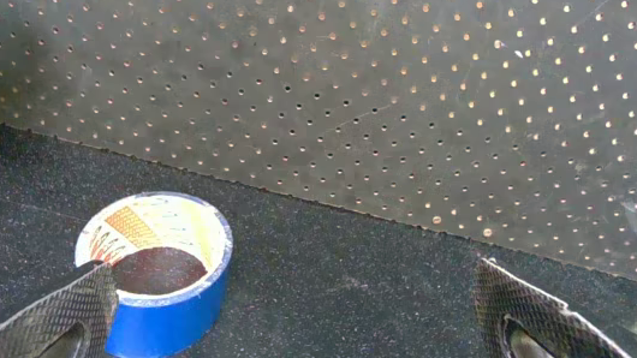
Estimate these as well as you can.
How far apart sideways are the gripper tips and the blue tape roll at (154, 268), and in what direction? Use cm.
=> Should be 10.1 cm left.
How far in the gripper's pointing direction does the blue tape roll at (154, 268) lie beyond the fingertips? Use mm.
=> The blue tape roll at (154, 268): 127 mm.
